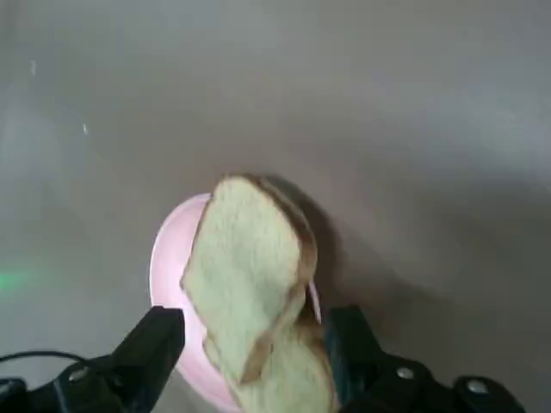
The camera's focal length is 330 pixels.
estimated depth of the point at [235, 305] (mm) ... 258
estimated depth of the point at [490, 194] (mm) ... 204
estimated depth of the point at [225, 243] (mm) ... 258
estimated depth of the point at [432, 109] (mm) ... 217
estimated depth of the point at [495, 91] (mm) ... 197
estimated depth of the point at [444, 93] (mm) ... 212
